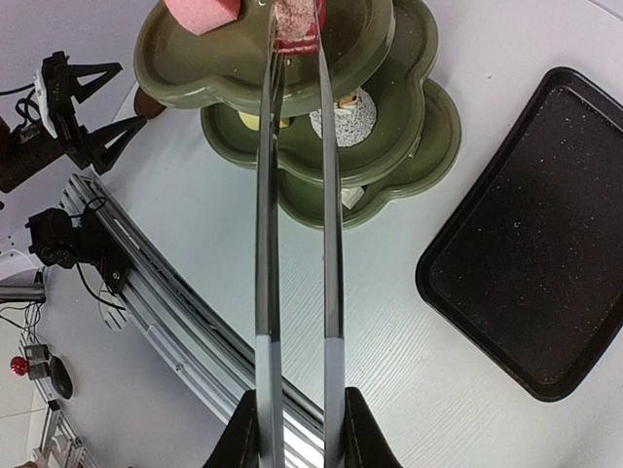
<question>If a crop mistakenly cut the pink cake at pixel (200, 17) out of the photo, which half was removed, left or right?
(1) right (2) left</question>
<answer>(2) left</answer>
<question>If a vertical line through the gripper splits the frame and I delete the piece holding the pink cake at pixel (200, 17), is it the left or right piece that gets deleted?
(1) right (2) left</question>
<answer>(2) left</answer>
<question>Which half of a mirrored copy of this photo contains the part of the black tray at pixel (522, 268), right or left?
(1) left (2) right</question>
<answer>(1) left</answer>
